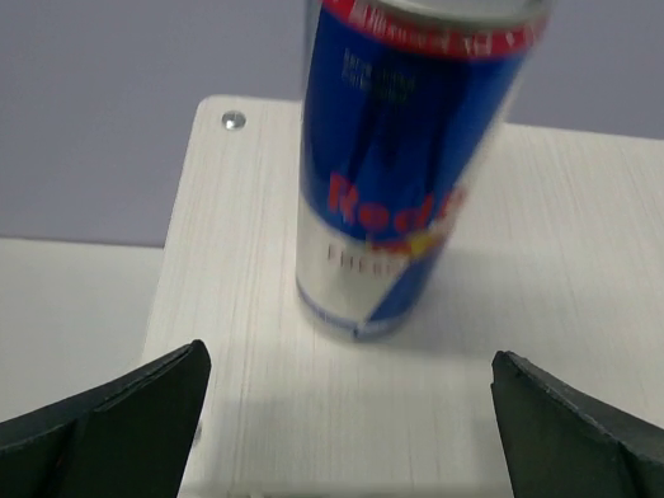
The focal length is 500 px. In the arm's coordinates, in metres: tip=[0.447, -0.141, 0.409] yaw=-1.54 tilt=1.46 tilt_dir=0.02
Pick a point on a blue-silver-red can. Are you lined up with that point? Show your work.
Blue-silver-red can: at (396, 169)
Where the gripper would land if lowered vertically: (333, 412)
Offset right in the picture ~ 0.004 m
Offset up in the picture ~ 0.028 m
Picture right, in the arm's axes = (cos(yaw), sin(yaw)) = (cos(-1.54), sin(-1.54)) = (0.031, -1.000)
Picture up, in the arm's axes = (-sin(yaw), cos(yaw)) = (1.000, 0.031)
Move = offset right * picture right + offset up * picture up = 0.004 * (0.031, -1.000) + 0.028 * (1.000, 0.031) = (0.028, -0.003) m
New position = tip + move = (0.447, -0.141) + (0.028, -0.003) = (0.475, -0.144) m
Length of the move = sqrt(0.028**2 + (-0.003)**2) = 0.028 m
Lined up (within 0.02 m)? 0.028 >= 0.02, so no
